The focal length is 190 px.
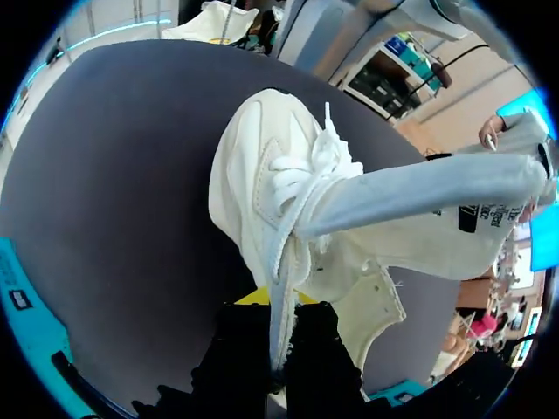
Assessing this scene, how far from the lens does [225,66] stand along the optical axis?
267 millimetres

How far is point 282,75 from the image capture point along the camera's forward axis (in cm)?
29.9

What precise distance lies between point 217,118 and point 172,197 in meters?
0.134

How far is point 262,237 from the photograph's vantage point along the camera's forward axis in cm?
10.3

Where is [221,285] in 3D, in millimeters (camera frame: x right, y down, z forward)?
(-66, 84, 198)

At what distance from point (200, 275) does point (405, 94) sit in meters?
2.095

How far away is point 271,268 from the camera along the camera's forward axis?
8.9 cm

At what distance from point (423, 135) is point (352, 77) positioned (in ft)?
5.340

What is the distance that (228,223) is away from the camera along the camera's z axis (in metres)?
0.138

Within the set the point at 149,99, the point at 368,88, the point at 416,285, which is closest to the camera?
the point at 149,99

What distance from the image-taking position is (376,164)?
0.314 metres

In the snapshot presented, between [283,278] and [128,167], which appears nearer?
[283,278]

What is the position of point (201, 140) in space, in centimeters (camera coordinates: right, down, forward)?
(-10.6, -10.2, 22.6)

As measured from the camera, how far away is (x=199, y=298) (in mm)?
187

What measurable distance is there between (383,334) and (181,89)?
56.7 cm

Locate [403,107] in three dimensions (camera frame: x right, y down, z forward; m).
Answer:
(1.286, -1.082, 1.323)

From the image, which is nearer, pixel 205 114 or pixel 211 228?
pixel 211 228

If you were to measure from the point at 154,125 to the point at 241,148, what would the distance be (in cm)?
20.7

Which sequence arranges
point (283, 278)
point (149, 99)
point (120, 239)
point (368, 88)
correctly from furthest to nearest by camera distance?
point (368, 88) > point (149, 99) > point (120, 239) > point (283, 278)

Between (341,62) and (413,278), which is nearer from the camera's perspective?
(413,278)

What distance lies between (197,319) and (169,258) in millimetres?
81

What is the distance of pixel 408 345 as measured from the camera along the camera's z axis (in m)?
0.262

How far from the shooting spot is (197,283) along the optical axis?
19.1 centimetres
